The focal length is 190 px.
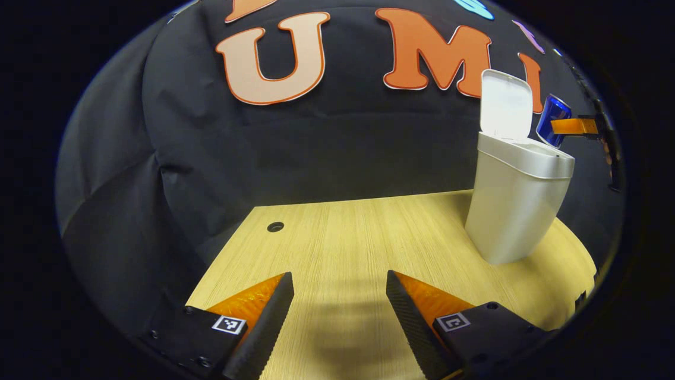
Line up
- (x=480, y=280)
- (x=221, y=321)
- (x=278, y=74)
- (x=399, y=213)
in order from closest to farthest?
(x=221, y=321)
(x=480, y=280)
(x=278, y=74)
(x=399, y=213)

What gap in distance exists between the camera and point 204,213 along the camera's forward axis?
494 mm

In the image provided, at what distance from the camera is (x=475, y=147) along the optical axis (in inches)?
18.05

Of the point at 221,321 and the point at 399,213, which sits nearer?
the point at 221,321

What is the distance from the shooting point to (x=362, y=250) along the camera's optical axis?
1.227 feet

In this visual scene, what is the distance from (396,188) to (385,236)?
0.627 feet

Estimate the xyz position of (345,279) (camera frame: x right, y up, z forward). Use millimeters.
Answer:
(15, -182, 306)

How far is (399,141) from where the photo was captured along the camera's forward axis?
0.450 metres

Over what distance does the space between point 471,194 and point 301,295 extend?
0.607m

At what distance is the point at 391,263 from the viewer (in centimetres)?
33.2

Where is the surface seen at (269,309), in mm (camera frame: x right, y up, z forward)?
(-41, -81, 88)

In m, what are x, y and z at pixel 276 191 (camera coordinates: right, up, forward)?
(-0.173, -0.003, 0.522)

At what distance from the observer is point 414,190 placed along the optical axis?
0.545m

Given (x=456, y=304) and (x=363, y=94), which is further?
(x=363, y=94)

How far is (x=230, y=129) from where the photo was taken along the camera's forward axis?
0.409 m

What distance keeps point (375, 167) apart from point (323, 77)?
290 millimetres

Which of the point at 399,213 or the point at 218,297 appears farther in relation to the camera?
the point at 399,213

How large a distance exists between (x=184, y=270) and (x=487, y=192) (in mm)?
871

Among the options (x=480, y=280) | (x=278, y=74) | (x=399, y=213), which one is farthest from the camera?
(x=399, y=213)

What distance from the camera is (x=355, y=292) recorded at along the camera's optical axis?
278mm

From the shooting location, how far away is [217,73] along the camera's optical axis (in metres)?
0.318

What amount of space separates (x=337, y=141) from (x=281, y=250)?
0.317 meters

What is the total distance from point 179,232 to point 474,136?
37.73 inches
